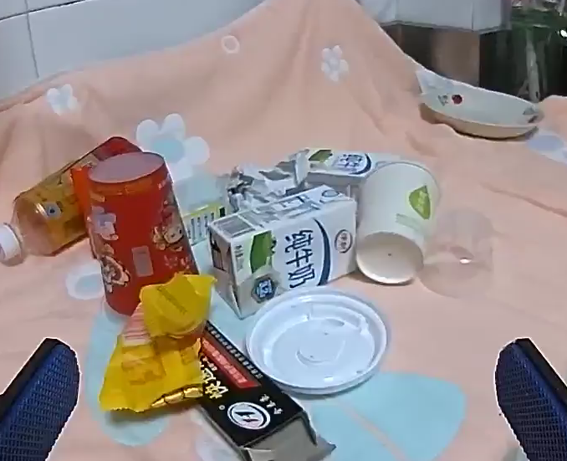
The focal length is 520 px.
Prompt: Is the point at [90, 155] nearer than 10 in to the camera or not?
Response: No

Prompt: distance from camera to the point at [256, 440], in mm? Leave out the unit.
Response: 261

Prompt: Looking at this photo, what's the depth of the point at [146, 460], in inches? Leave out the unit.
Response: 10.6

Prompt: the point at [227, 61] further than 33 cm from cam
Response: Yes

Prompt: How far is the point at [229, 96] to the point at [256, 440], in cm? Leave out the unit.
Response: 47.1

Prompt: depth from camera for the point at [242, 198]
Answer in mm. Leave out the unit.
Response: 435

